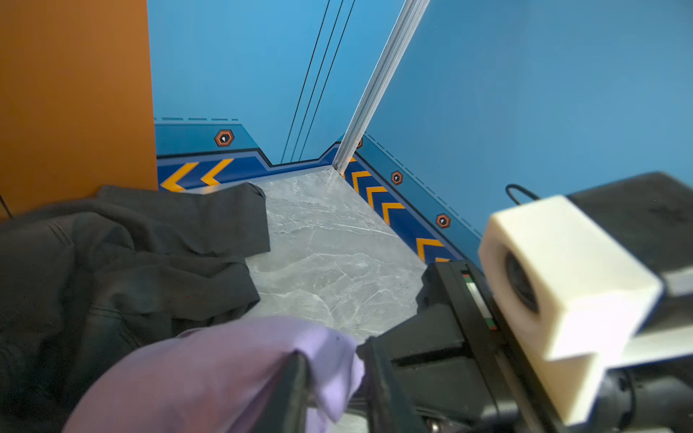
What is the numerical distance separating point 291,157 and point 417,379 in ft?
2.364

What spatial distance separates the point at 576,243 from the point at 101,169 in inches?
24.32

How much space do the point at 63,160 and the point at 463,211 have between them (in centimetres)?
86.7

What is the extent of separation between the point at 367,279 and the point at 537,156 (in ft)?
1.598

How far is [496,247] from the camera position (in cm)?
8.2

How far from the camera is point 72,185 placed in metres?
0.421

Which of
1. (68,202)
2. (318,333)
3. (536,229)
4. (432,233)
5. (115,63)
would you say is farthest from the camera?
(432,233)

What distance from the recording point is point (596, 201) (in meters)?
0.066

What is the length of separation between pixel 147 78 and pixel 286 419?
51.2 centimetres

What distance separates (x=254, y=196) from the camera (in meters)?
0.556

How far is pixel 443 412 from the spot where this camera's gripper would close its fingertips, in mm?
51

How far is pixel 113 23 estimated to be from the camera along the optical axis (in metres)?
0.328

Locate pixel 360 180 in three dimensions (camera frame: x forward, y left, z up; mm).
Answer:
(925, -79, 116)

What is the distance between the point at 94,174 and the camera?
1.416ft

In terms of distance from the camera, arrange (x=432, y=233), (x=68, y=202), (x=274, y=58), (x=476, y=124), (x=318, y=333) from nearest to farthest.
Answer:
(x=318, y=333), (x=68, y=202), (x=274, y=58), (x=476, y=124), (x=432, y=233)

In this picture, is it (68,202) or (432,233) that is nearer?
(68,202)

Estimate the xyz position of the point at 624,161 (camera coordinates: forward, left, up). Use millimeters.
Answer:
(484, -573, 96)

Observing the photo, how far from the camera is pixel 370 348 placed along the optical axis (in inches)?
3.53

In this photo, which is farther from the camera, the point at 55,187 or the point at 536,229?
the point at 55,187

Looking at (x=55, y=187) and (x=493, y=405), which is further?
(x=55, y=187)

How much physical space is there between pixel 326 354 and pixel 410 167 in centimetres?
74.9

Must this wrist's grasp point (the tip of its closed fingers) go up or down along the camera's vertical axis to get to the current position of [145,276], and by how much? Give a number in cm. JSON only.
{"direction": "down", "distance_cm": 3.5}

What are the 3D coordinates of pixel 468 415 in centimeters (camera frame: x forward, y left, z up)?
(9.7, -5.2, -7.6)

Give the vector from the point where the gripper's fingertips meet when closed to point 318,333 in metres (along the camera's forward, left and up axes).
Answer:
(0.002, 0.007, 0.006)

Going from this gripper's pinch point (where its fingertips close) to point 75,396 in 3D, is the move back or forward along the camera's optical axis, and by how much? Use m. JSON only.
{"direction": "forward", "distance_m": 0.160}

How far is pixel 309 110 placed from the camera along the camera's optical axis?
2.238 ft

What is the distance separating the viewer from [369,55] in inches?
27.32
